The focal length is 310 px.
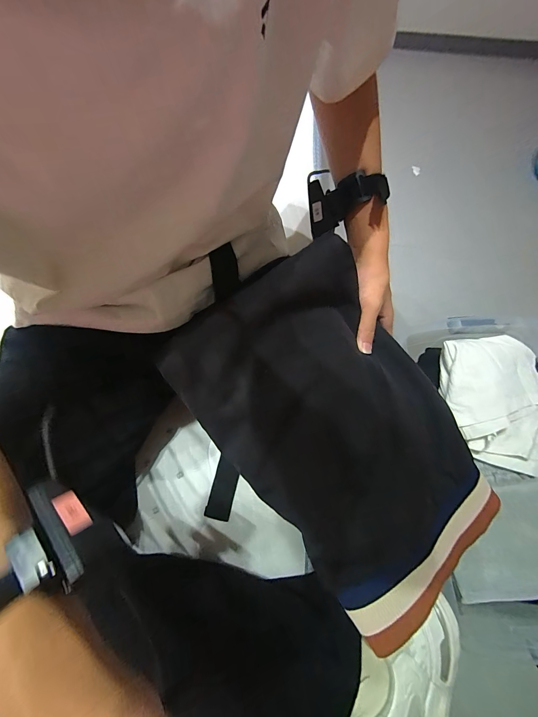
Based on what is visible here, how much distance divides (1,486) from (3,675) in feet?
0.344

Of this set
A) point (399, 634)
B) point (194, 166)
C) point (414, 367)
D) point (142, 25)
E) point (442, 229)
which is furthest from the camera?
point (442, 229)

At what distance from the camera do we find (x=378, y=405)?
1.112 ft

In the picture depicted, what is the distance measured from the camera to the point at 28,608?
0.543 feet

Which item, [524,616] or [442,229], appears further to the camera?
[442,229]

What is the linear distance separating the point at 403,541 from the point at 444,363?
0.447 metres

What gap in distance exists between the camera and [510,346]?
2.158 ft

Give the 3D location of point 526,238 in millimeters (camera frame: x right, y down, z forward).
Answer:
(1316, -614, 1576)

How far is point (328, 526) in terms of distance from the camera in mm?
303

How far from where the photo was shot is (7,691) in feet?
0.479

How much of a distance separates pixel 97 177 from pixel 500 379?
731 millimetres

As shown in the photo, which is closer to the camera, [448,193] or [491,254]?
[491,254]

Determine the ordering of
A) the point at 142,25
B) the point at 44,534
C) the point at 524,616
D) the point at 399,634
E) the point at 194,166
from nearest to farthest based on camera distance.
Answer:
1. the point at 142,25
2. the point at 44,534
3. the point at 194,166
4. the point at 399,634
5. the point at 524,616

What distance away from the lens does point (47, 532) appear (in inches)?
7.11

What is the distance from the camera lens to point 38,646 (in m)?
0.155

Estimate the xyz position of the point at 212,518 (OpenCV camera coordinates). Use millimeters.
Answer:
(-74, 208, 400)

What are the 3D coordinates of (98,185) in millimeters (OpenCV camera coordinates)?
(-117, -119, 212)

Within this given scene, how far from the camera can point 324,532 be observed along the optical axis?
0.306 metres

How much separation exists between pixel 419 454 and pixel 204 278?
299 millimetres

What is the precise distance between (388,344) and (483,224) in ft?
6.128

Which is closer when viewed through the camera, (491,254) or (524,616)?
(524,616)

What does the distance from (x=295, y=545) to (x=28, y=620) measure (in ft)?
0.968

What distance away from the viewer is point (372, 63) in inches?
11.10
